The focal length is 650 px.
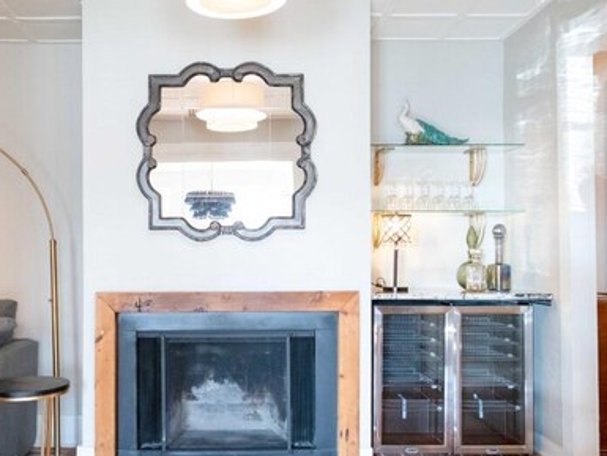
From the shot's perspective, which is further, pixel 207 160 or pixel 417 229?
pixel 417 229

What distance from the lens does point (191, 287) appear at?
352 cm

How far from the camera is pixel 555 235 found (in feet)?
12.3

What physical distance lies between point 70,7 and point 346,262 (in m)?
2.10

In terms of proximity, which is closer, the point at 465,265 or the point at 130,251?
the point at 130,251

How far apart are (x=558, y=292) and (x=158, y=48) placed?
254cm

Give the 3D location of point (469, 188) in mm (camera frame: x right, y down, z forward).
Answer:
(1056, -249, 4395)

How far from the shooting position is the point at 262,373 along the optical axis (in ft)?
11.8

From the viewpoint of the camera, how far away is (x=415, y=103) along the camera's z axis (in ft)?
14.4

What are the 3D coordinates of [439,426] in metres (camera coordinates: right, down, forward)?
(0.77, 1.14, 3.82)

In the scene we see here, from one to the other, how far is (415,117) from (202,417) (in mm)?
2310

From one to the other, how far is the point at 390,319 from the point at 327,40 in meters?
1.60

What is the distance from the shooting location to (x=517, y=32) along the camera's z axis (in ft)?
13.9

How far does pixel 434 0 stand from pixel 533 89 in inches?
31.2

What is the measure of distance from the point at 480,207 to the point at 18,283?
3046 millimetres

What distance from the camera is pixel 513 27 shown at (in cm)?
421

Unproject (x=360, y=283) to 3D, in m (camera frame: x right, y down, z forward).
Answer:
(0.30, 0.30, 3.62)

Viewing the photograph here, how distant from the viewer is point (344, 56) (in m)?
3.68

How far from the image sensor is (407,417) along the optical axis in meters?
3.85

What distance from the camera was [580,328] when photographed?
3.57 meters
